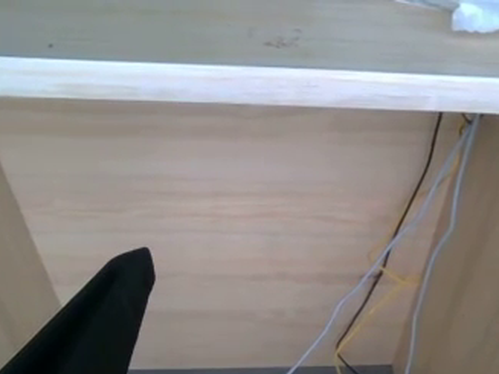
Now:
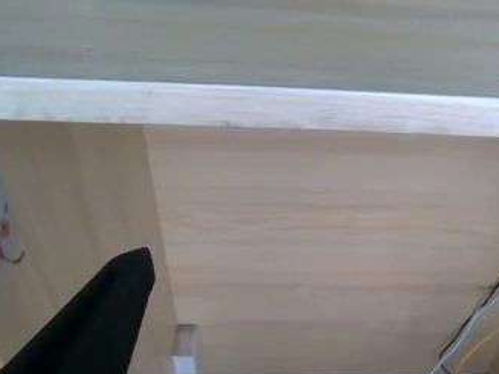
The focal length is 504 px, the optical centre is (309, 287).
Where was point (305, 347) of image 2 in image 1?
[200, 335]
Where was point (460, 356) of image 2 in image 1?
[360, 347]
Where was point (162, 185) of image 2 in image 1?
[10, 171]
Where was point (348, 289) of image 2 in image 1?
[228, 276]
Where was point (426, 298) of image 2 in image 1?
[310, 287]
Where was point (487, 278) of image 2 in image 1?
[368, 267]
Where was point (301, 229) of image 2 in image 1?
[163, 216]
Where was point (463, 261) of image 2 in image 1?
[338, 249]
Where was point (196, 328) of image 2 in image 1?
hidden
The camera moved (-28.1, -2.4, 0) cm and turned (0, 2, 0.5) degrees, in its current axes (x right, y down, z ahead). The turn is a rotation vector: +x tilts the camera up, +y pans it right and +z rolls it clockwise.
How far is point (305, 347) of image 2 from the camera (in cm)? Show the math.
In image 1: (200, 335)
Lens distortion: small
With the camera's turn undone = (200, 335) rotated by (0, -2, -0.5) degrees = (182, 336)
Disparity in x = 182 - 305 = -123 px
Pixels from centre = 182 - 309 = -127 px
Depth = (focal length * move right - pixels from centre * move ahead) / disparity = (504 * (-28.1) - (-127) * 0) / (-123) = (-14162.4 - 0) / (-123) = -14162.4 / (-123) = 115.1 cm
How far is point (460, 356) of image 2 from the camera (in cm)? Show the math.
In image 1: (360, 347)
Lens distortion: small
With the camera's turn undone = (360, 347) rotated by (0, -2, -0.5) degrees = (343, 346)
Disparity in x = 343 - 460 = -117 px
Pixels from centre = 343 - 309 = 34 px
Depth = (focal length * move right - pixels from centre * move ahead) / disparity = (504 * (-28.1) - 34 * 0) / (-117) = (-14162.4 - 0) / (-117) = -14162.4 / (-117) = 121.0 cm
